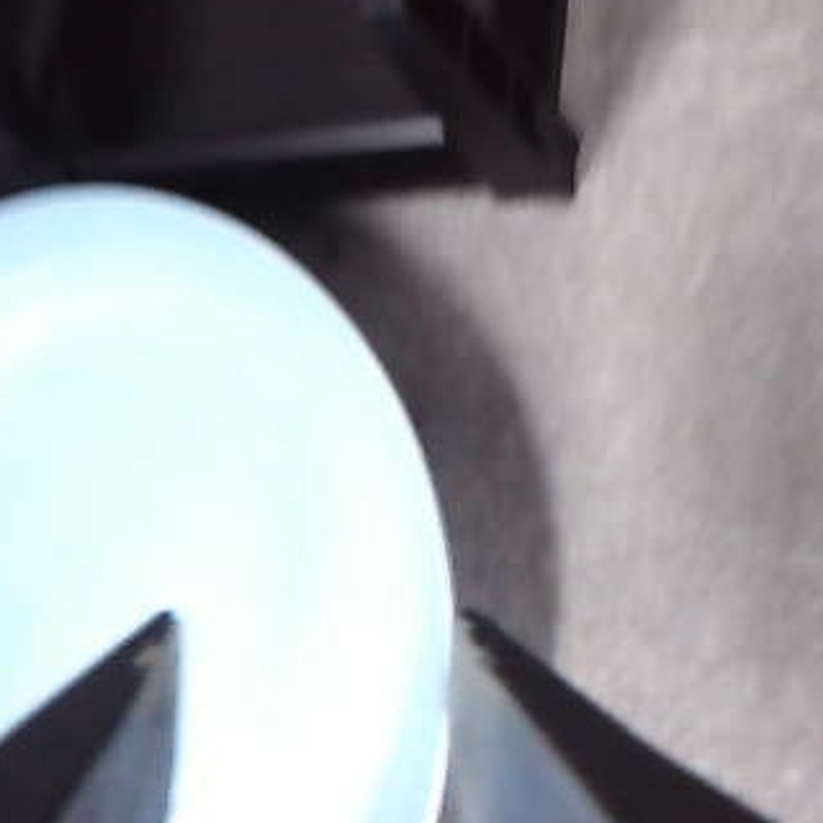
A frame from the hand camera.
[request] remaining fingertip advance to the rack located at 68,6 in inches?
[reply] 7.5
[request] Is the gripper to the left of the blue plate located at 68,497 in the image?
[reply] no
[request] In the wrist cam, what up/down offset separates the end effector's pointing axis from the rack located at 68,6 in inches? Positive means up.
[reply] 2.5
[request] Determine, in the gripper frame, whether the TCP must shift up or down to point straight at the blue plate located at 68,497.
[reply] down
